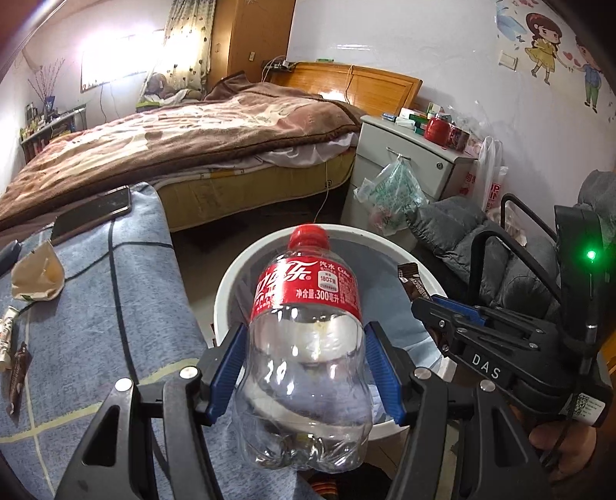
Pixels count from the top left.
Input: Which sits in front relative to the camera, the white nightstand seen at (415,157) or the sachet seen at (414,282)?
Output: sachet
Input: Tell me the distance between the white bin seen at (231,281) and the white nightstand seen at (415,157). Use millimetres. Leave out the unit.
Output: 711
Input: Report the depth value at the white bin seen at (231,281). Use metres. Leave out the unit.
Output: 0.212
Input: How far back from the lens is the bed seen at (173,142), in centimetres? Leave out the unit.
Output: 67.7
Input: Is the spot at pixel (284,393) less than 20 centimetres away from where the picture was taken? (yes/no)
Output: yes
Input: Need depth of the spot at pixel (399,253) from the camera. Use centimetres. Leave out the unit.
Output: 27.5
